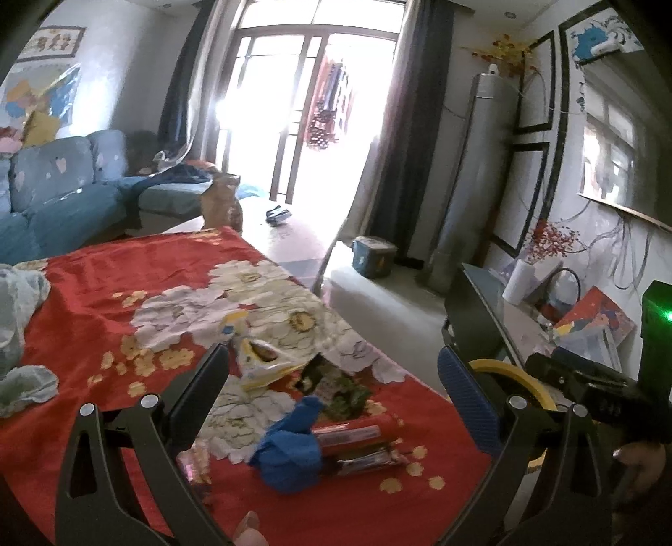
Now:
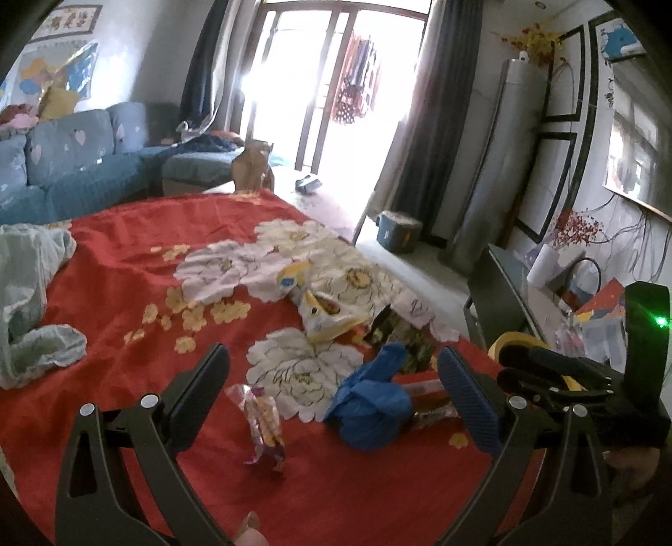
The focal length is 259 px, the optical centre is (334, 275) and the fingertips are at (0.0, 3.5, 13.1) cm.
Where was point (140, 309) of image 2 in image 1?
[100, 356]
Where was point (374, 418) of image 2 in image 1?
[287, 466]
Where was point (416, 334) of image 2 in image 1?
[349, 381]
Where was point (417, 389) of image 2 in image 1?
[342, 437]
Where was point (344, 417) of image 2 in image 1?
[262, 462]
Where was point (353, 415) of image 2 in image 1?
[269, 461]
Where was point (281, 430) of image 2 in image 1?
[209, 470]
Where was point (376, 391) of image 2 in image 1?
[289, 442]
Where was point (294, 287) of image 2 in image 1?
[233, 335]
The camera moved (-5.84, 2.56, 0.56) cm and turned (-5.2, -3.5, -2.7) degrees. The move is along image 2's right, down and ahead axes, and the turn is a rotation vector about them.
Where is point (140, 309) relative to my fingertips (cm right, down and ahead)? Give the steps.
Same point in image 1: (100, 356)
Lens distortion: too large to triangulate
Depth by eye: about 20.6 cm
Right of the camera: about -19.6 cm
Down from the camera: about 3.4 cm
Offset = (right, down, depth) - fingertips = (-19.6, 3.4, 20.6) - (0.0, 3.5, 13.1) = (-19.6, -0.1, 7.5) cm
Would closing now pinch that exact spot? no
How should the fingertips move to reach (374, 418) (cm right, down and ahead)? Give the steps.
Same point in image 1: (287, 466)
Lens distortion: too large to triangulate
Depth by eye: about 15.8 cm
Right of the camera: about 2.8 cm
Down from the camera: about 9.9 cm
Offset = (right, down, depth) - fingertips = (2.8, 9.9, 15.8) - (0.0, 3.5, 13.1) = (2.8, 6.4, 2.7) cm
Would closing now pinch that exact spot? no
